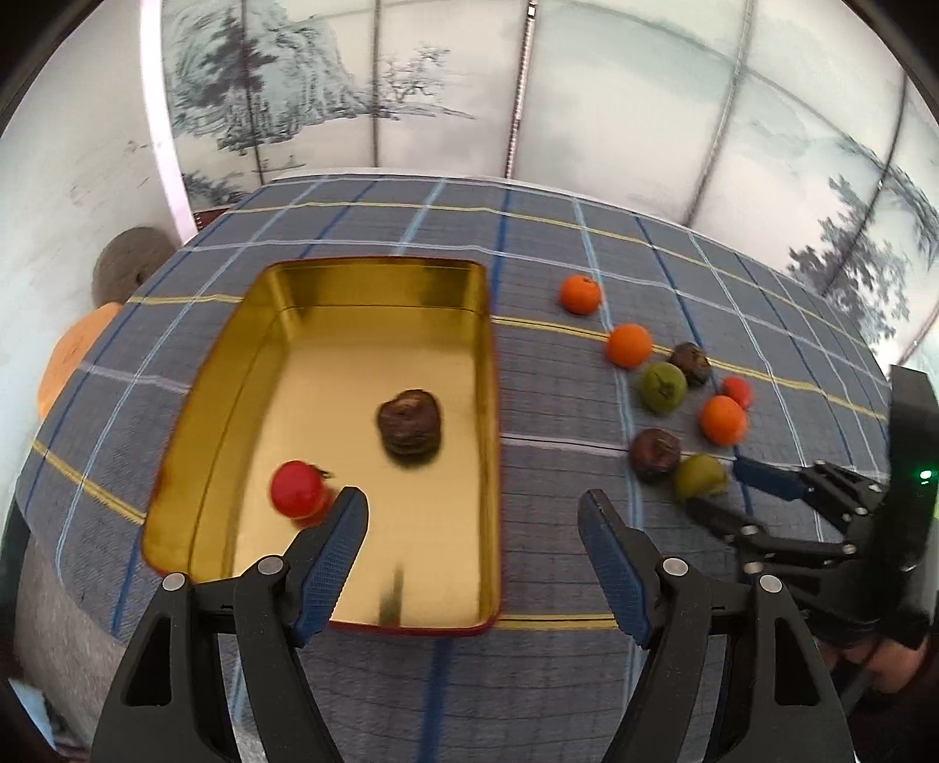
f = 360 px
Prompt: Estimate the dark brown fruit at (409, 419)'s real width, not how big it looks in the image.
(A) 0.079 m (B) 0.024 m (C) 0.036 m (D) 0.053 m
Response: C

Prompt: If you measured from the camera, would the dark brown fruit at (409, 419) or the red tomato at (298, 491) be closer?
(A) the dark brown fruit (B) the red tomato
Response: B

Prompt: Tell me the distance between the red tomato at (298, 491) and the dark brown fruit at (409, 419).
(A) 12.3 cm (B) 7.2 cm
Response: B

